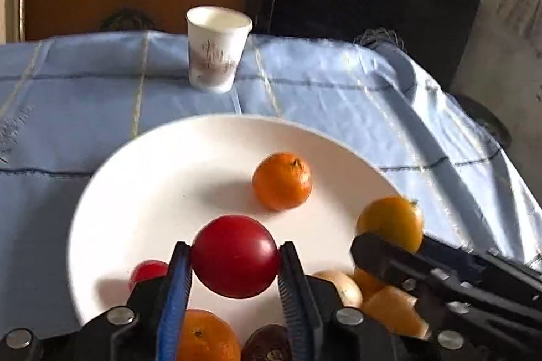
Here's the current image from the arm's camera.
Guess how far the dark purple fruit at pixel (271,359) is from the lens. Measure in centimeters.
16.2 cm
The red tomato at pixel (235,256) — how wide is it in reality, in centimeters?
3.0 cm
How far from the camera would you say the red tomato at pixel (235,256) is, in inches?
4.3 in
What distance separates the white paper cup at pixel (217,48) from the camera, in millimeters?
346 mm
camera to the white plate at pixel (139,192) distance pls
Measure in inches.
9.6 in
